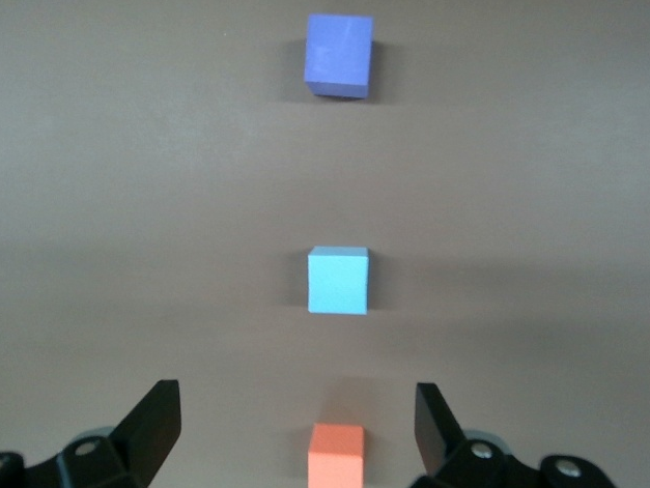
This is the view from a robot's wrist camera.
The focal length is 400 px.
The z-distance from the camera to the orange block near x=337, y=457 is 44.2 cm.
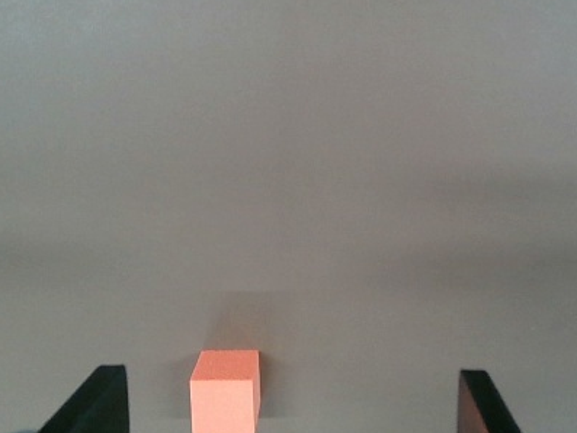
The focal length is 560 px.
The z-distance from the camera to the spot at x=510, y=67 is 51.5 cm.
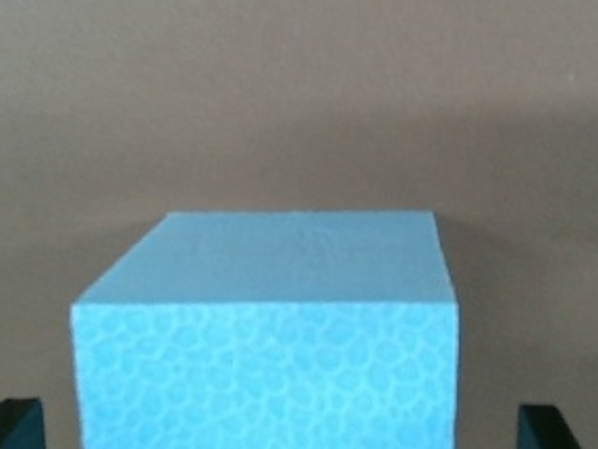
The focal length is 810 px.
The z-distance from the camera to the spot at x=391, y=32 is 16.6 cm.
